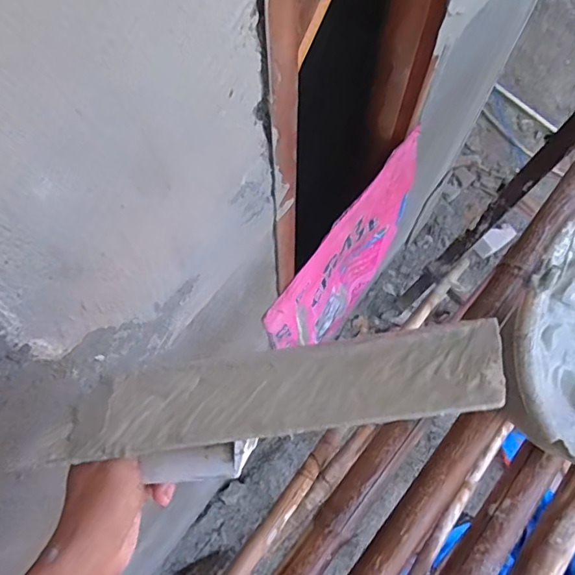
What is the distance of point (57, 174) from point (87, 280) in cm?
11.9

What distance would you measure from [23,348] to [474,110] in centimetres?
164.2

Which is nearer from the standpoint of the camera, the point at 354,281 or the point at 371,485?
the point at 371,485

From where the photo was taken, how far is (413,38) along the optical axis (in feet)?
2.876

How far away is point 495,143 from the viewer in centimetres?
267.8

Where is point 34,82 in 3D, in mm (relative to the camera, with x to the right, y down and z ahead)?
(-132, -107, 271)

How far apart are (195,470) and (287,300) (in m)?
0.720

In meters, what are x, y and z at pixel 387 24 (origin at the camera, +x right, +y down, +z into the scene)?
(0.170, -0.449, 0.888)

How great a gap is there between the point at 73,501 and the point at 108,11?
0.969ft

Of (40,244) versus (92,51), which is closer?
(92,51)

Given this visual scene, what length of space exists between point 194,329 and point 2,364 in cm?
32.4

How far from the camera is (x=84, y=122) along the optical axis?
31.8 centimetres

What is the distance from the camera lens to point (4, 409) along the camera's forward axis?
0.438m

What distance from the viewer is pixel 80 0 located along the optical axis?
0.266 metres

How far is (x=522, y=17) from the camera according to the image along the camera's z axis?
136.4 cm

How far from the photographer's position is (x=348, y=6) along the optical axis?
0.870 m

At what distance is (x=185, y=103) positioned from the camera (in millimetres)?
391

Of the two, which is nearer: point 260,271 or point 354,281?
point 260,271

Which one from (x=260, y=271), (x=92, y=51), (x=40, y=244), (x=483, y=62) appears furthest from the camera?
(x=483, y=62)

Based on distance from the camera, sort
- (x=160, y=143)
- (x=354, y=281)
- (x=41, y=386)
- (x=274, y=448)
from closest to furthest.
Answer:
(x=160, y=143) < (x=41, y=386) < (x=354, y=281) < (x=274, y=448)

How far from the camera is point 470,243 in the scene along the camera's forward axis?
5.735ft

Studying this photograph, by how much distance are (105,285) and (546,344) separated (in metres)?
0.416

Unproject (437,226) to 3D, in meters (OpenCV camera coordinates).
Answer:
(0.715, -0.293, 2.483)
